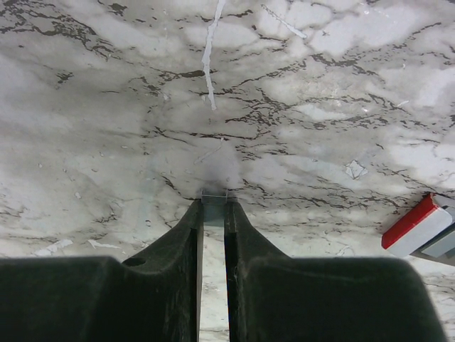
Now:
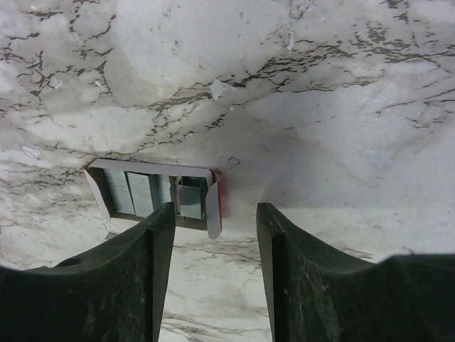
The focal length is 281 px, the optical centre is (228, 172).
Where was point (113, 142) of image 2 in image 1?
out of view
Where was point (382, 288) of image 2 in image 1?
on the gripper
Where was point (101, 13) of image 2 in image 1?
out of view
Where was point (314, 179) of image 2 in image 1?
out of view
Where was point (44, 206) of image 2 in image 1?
[283, 224]
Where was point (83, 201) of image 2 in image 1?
[350, 227]
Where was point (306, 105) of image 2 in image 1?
out of view
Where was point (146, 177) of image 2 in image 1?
out of view
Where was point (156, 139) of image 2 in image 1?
out of view
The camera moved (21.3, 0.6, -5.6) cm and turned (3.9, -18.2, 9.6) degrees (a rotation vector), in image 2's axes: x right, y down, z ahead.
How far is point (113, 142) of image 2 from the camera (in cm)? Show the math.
Match in image 1: out of view, so can't triangulate
Depth by eye ≈ 14.6 cm
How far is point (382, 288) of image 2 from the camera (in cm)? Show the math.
Match in image 1: it moves with the camera, so can't triangulate
Depth by eye ≈ 3.8 cm
